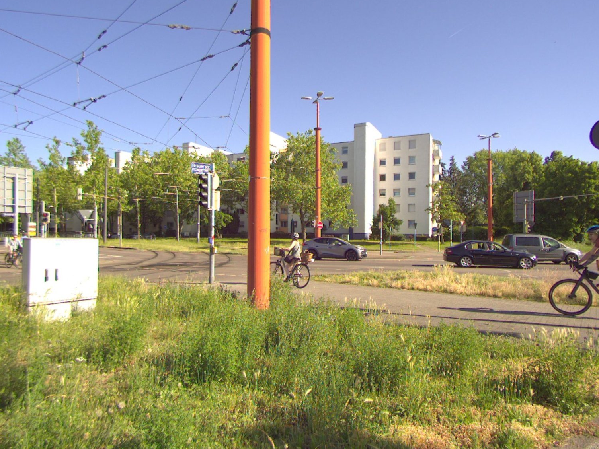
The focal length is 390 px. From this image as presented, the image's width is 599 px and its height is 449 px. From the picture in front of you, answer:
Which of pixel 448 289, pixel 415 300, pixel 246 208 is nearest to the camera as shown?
pixel 246 208

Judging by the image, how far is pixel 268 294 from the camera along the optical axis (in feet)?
25.7

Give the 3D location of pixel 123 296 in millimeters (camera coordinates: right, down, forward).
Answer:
(-3471, 1369, 7559)

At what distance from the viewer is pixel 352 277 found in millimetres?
13122

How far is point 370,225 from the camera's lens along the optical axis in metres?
60.4

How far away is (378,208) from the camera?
61.2m

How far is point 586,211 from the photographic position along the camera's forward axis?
206ft

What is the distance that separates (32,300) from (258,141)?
4.73 m

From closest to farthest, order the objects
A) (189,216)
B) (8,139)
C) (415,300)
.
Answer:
(415,300) → (8,139) → (189,216)

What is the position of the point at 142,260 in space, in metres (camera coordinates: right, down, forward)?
(-9.38, 2.08, 22.91)

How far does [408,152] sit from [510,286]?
64.6 m

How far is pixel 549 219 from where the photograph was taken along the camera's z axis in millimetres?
59801

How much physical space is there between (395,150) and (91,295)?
6976 centimetres

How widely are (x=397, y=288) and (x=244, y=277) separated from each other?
511 centimetres

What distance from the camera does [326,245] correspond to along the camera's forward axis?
89.1 ft

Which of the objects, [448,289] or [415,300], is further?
[448,289]

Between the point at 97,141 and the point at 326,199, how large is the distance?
106 feet

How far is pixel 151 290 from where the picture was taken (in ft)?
25.9

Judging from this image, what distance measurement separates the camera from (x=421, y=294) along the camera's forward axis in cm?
1022

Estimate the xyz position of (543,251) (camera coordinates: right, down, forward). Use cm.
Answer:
(1490, 163, 2471)

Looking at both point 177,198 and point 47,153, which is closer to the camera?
point 47,153

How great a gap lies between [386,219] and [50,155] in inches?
1866

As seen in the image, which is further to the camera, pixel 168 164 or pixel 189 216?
pixel 189 216
